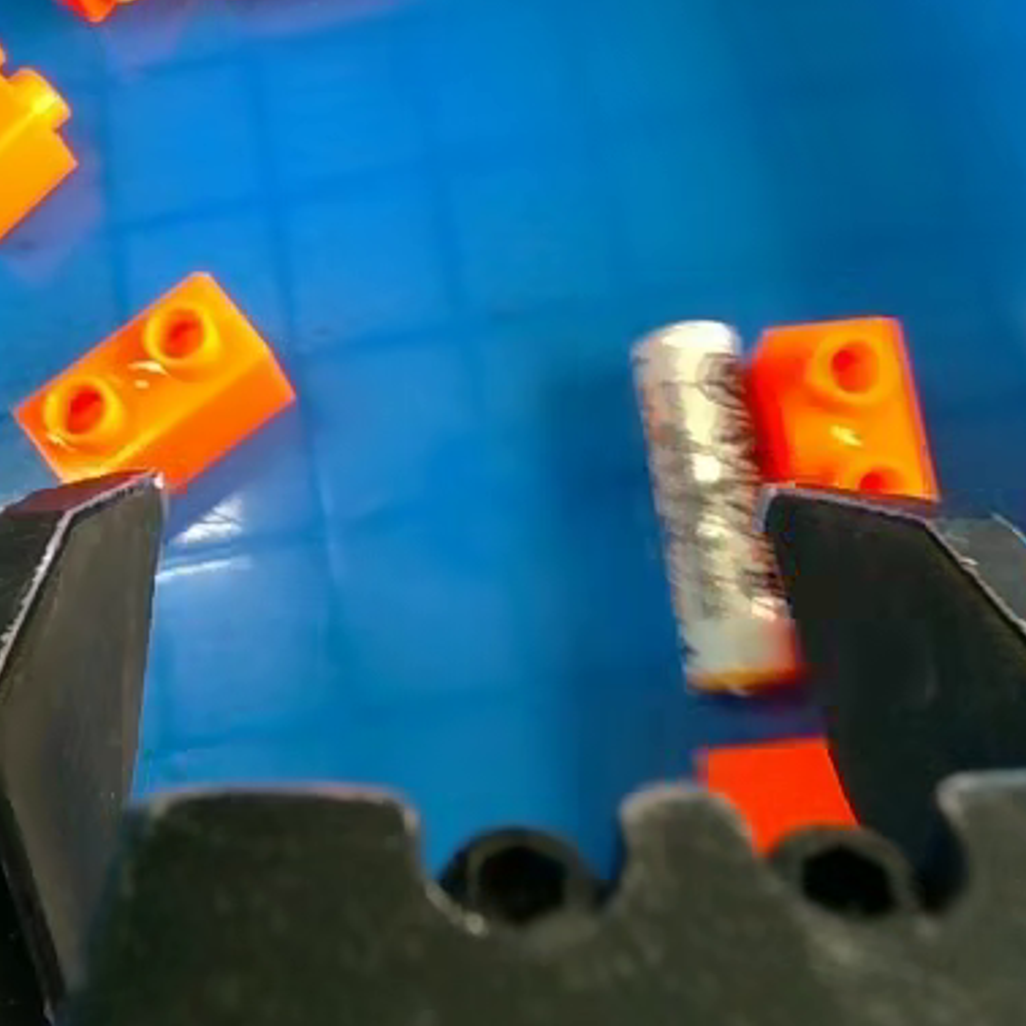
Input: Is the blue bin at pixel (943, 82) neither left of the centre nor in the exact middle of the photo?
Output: yes
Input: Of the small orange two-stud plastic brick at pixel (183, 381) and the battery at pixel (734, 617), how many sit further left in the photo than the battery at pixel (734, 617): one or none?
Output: one
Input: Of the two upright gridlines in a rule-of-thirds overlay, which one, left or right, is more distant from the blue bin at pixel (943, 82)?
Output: left
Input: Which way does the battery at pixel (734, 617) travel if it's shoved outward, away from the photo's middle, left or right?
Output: right
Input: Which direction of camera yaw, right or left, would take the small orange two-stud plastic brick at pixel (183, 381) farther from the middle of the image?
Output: right
